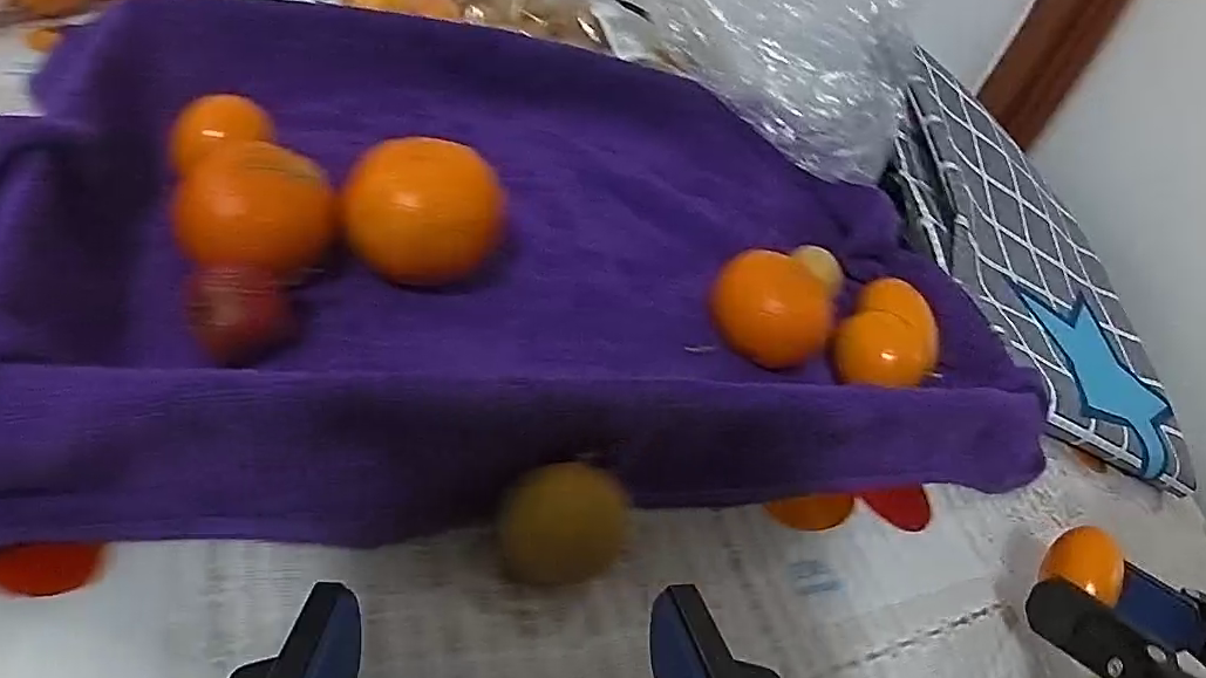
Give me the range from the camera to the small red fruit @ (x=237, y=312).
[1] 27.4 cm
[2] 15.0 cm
2
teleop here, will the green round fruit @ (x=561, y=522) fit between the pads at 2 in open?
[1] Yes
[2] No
1
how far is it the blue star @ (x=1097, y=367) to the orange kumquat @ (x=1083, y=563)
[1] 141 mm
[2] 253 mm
2
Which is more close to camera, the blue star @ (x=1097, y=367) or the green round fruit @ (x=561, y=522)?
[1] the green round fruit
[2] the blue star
1
